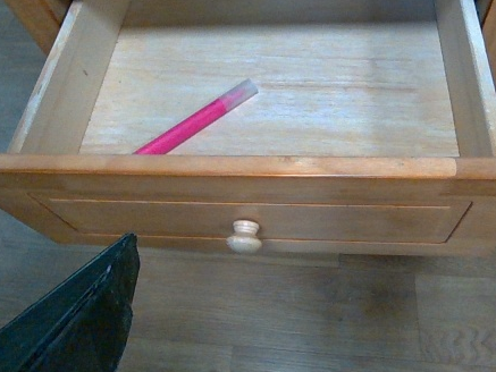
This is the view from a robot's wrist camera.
> Would the gripper have to move left or right to meet the pink marker at pixel (195, 123)?
Confirmed: left.
> How far must you still advance to be level with the open top drawer at pixel (255, 168)?
It's 0.145 m.
> How far does the pink marker at pixel (195, 123) lie from the point of view of this shot?
Its depth is about 0.401 m.
> What direction, left or right, puts the gripper in line with the open top drawer at pixel (255, 168)?
Left, as far as I can tell.
